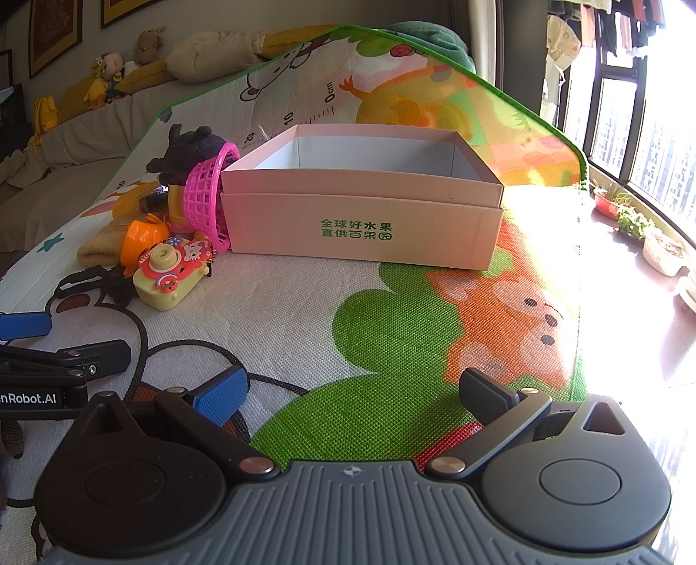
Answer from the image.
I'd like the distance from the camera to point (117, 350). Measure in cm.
14.6 cm
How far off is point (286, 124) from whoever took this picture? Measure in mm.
567 mm
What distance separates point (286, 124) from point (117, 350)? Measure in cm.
55.7 cm
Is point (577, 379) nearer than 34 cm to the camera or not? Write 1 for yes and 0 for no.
1
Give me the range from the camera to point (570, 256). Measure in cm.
24.0 cm
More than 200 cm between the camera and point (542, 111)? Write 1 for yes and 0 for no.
0
